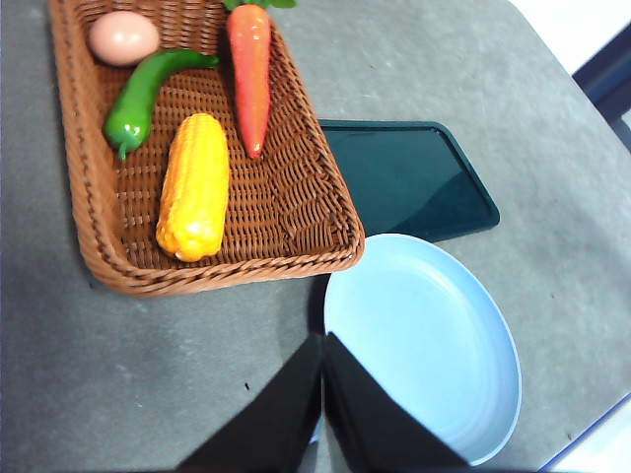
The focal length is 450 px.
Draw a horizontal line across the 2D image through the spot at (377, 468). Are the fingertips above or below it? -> The fingertips appear above the spot at (377, 468) in the 2D image.
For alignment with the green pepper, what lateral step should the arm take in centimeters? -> For the green pepper: 14.5 cm to the left.
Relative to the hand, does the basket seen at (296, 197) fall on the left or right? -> Left, no doubt.
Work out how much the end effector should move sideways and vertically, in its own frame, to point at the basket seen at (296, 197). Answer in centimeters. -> Go 2.4 cm to the left and 3.3 cm down.
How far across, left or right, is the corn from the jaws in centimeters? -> Something like 9.0 cm to the left.
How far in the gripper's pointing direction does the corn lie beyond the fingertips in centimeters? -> Around 20.4 cm to go.
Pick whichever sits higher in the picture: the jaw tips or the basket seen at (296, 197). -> The basket seen at (296, 197) is higher in the picture.
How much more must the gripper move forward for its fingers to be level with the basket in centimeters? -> Approx. 27.3 cm.
